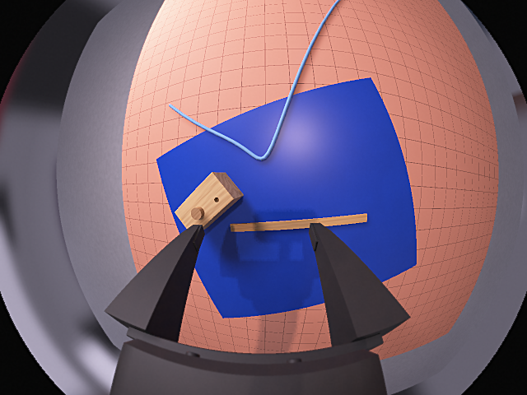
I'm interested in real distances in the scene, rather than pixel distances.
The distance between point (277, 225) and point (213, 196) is 9 centimeters.
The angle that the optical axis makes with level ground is 78°.
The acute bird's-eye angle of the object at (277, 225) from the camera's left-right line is 6°.
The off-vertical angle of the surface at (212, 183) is 90°.
